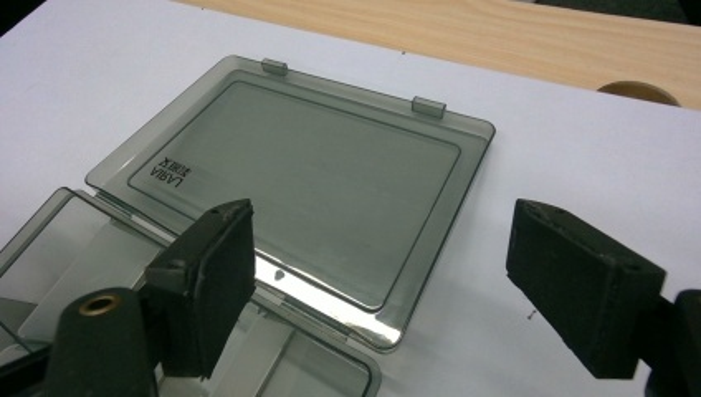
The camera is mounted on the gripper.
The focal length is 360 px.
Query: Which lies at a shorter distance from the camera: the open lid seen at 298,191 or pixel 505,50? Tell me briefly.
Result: The open lid seen at 298,191 is in front.
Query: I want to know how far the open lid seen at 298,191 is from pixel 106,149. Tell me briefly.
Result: Estimated: 16.0 centimetres.
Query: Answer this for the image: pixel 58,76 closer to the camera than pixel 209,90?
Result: No
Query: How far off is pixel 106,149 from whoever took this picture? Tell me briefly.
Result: Its depth is about 26.3 centimetres.
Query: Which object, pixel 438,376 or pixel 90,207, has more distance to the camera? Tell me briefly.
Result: Pixel 90,207 is more distant.
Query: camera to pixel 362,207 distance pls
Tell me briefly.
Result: It's roughly 20.0 centimetres from the lens.
